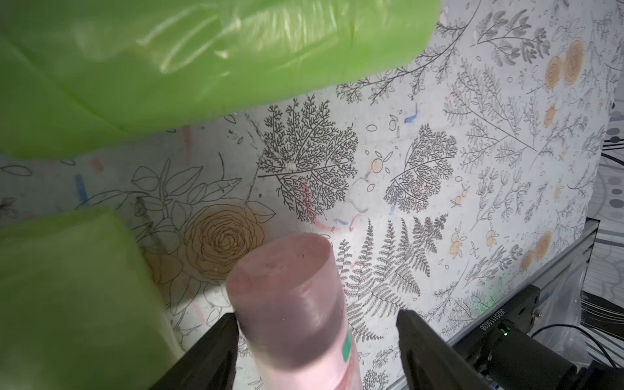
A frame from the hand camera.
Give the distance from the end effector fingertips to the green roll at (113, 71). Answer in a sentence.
The distance from the fingertips to the green roll at (113, 71) is 99 mm.
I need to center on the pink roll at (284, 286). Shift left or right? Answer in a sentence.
From the hand's current position, the pink roll at (284, 286) is to the left.
